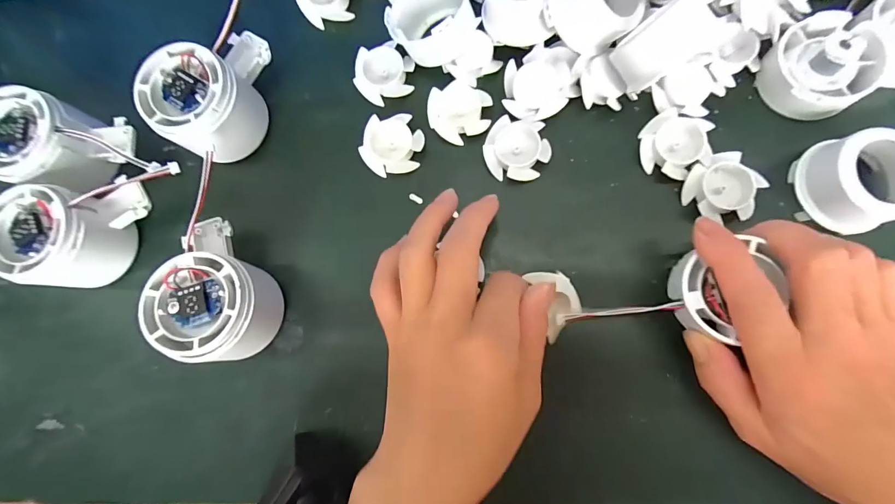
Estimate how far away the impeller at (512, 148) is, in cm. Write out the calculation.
Edge pixels: (482, 148), (551, 148)
True size: about 4.4 cm
Apparent size = 551 - 482 = 69 px
Focal length: about 410 px
Depth = focal length * true size / apparent size = 410 * 4.4 / 69 = 26.1 cm
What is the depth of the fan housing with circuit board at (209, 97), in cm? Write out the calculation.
Edge pixels: (133, 101), (265, 101)
True size: about 8.6 cm
Apparent size = 265 - 133 = 132 px
Depth = focal length * true size / apparent size = 410 * 8.6 / 132 = 26.7 cm
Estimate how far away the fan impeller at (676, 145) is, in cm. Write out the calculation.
Edge pixels: (638, 147), (711, 147)
True size: about 4.4 cm
Apparent size = 711 - 638 = 73 px
Depth = focal length * true size / apparent size = 410 * 4.4 / 73 = 24.7 cm
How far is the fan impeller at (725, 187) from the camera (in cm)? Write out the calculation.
Edge pixels: (682, 185), (769, 185)
True size: about 5.1 cm
Apparent size = 769 - 682 = 87 px
Depth = focal length * true size / apparent size = 410 * 5.1 / 87 = 24.0 cm
